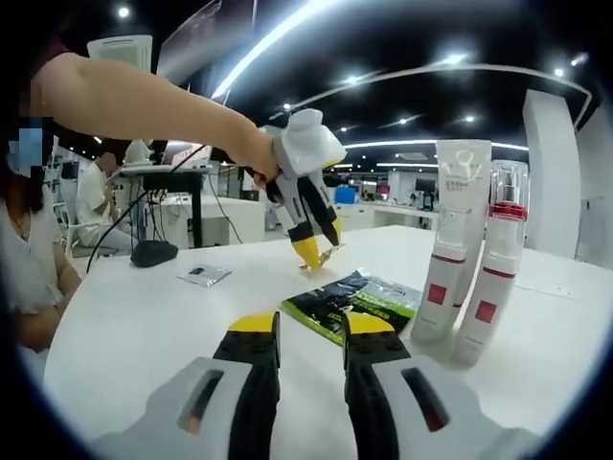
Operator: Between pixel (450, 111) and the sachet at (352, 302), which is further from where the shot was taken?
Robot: pixel (450, 111)
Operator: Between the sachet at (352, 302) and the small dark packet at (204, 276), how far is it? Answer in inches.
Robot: approx. 8.3 inches
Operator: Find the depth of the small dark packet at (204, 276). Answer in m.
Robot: approx. 0.263 meters
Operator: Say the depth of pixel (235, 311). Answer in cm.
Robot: approx. 19.3 centimeters
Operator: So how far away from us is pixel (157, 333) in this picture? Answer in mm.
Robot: approx. 125 millimeters
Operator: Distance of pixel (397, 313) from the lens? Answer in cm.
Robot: approx. 18.7 centimeters
